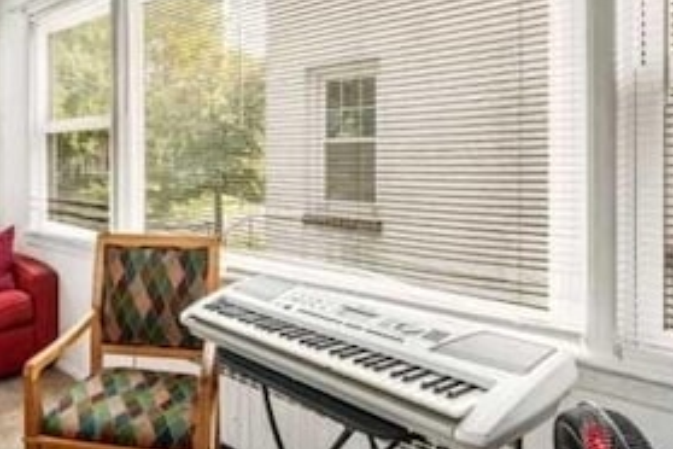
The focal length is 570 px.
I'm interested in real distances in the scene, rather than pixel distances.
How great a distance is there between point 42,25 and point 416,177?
276 centimetres

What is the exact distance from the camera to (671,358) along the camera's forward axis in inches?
65.0

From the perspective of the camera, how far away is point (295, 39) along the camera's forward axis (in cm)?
220

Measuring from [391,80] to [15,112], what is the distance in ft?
9.28

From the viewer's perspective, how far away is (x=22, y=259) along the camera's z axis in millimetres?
3387

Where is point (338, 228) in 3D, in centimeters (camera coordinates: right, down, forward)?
(-2, 0, 222)

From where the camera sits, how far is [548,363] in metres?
1.54

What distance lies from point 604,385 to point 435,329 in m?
0.40

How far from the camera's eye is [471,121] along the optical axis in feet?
6.19

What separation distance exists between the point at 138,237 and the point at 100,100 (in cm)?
131

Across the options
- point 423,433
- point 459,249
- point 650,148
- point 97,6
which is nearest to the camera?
point 423,433

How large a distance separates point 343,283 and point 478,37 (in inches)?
36.6

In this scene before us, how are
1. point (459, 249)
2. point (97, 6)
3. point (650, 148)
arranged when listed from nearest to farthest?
1. point (650, 148)
2. point (459, 249)
3. point (97, 6)

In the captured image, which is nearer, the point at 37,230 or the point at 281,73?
the point at 281,73

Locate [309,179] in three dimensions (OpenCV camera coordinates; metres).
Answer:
(-0.13, -0.18, 2.27)

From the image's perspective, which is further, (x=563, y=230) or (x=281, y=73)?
(x=281, y=73)

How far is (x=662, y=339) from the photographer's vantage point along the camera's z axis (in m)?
1.69

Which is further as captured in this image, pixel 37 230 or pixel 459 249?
pixel 37 230

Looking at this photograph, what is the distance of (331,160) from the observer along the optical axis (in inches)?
86.9

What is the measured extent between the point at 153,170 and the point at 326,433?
1.49 meters

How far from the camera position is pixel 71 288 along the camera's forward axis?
3.25 meters

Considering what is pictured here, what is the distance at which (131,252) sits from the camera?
221cm

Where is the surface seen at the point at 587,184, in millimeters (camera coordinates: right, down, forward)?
(597, -121, 1723)
